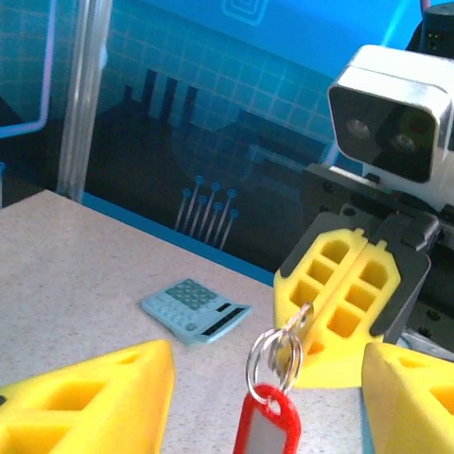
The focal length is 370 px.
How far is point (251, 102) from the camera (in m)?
0.682
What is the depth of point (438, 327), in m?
0.177
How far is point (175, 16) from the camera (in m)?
0.649
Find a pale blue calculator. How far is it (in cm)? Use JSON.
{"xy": [198, 314], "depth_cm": 57.7}
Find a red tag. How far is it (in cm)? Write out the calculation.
Position in the image: (269, 429)
Edges: (240, 416), (300, 429)
Size in the image = sqrt((300 - 240)^2 + (429 - 416)^2) = 61 px
Real size ≈ 2.0 cm
Depth = focal length * real size / size in the image = 370 * 2.0 / 61 = 12.1 cm
